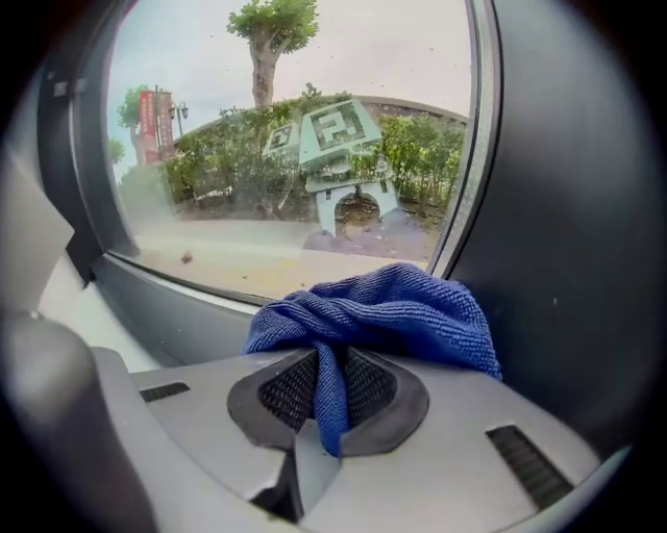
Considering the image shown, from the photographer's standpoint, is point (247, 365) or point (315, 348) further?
point (315, 348)

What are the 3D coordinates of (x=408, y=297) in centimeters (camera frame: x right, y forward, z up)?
(4.0, 8.0, -1.8)

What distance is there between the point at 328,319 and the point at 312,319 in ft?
0.034

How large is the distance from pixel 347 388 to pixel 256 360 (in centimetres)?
6.4

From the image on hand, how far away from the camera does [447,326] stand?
0.061m

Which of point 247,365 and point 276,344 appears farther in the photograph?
point 276,344

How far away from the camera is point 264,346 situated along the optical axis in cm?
7.8

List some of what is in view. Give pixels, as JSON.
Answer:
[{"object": "blue cloth", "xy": [401, 311]}]

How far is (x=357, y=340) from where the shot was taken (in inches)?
3.56

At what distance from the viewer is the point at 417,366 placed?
60 millimetres

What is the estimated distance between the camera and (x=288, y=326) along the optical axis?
8.6cm

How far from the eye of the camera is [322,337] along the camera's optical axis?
0.091 meters

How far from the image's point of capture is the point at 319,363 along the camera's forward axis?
85 millimetres

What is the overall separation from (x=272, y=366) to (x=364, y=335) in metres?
0.054

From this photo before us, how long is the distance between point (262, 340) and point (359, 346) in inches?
2.28

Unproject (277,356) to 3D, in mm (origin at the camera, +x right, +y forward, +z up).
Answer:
(-28, 68, -46)

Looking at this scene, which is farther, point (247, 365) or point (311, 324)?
point (311, 324)

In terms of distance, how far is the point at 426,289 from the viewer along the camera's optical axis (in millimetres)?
73
